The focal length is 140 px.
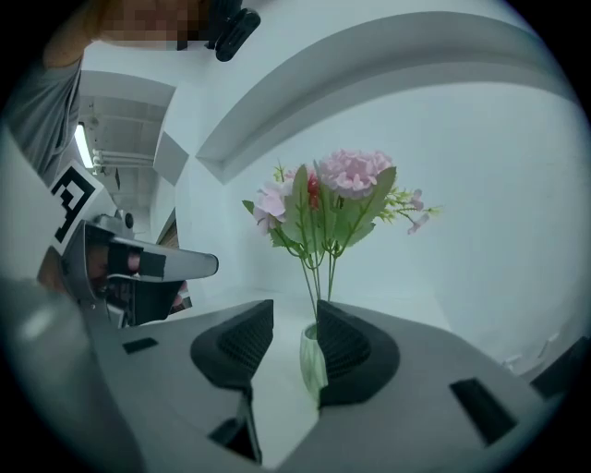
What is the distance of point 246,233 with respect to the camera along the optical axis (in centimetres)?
59.6

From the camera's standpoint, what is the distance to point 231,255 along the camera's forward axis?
0.66 m

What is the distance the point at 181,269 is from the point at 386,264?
0.41m

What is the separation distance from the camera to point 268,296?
52.4 centimetres

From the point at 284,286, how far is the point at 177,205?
0.72m

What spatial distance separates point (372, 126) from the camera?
290mm

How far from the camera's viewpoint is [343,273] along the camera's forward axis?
15.36 inches

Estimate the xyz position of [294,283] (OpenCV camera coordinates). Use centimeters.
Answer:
(-0.9, 17.3, 48.8)

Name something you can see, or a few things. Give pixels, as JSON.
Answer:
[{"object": "small pale green vase", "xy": [312, 356]}]

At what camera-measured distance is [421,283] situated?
0.29 meters

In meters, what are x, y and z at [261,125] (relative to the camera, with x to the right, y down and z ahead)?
(-0.142, -0.451, 0.476)

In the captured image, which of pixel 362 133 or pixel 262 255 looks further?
pixel 262 255

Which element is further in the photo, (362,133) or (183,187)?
(183,187)

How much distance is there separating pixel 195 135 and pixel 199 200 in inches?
13.56

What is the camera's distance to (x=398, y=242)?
1.007 ft

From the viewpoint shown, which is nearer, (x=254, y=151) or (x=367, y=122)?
(x=367, y=122)

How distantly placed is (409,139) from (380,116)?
9.9 centimetres

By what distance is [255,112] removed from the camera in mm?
402
